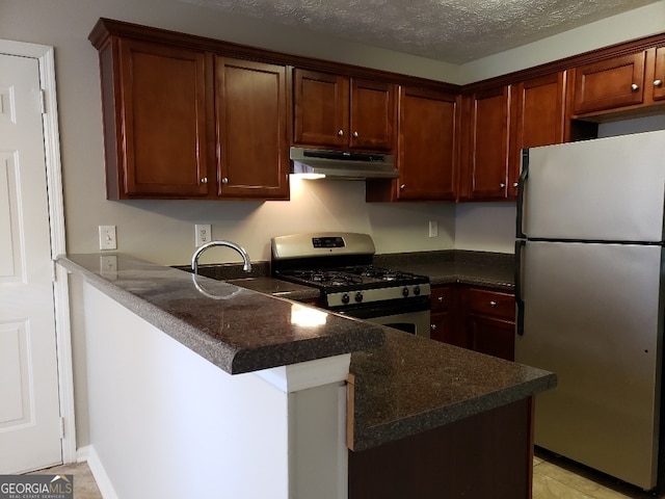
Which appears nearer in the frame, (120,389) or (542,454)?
(120,389)

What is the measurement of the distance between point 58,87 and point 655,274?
3039 mm

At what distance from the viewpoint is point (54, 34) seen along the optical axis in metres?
2.42

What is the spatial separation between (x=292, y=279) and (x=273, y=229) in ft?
1.36

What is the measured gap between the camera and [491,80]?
3.29 metres

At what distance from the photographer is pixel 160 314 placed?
3.14ft

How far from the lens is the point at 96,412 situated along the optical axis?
2.45m

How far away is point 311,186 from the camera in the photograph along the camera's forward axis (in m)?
3.28

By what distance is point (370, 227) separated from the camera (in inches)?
141

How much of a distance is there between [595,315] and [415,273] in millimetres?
1188

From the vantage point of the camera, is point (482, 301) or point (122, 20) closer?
point (122, 20)

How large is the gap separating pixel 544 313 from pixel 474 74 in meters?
2.13

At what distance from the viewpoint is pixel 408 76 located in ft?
10.6

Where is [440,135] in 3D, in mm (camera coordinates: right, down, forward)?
(789, -835, 3463)

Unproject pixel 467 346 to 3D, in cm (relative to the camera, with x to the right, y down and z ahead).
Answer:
(93, 67, 326)

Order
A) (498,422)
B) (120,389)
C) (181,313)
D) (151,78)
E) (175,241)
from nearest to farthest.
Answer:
(181,313) < (498,422) < (120,389) < (151,78) < (175,241)

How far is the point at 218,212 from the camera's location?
2.92 m

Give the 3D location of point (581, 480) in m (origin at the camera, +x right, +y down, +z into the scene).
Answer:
(1.27, 1.18, 2.42)

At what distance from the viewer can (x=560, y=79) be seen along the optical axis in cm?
291

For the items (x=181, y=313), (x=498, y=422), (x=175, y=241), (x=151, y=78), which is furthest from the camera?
(x=175, y=241)

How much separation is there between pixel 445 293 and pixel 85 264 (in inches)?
85.4

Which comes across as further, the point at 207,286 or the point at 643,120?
the point at 643,120

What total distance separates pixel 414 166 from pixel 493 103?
711 millimetres
